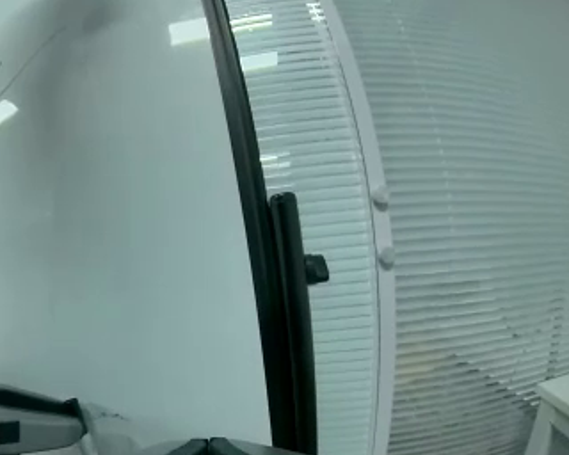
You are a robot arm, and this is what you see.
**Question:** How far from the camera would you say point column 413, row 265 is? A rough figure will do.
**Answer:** Approx. 523 millimetres.

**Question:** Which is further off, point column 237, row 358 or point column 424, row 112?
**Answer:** Point column 424, row 112.

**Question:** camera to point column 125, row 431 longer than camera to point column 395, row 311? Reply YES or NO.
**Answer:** NO.

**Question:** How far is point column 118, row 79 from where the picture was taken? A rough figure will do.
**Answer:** Approx. 221 millimetres.

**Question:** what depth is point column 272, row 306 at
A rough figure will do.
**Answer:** Approx. 200 millimetres.

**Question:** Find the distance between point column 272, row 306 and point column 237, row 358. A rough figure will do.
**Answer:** Approx. 54 millimetres.

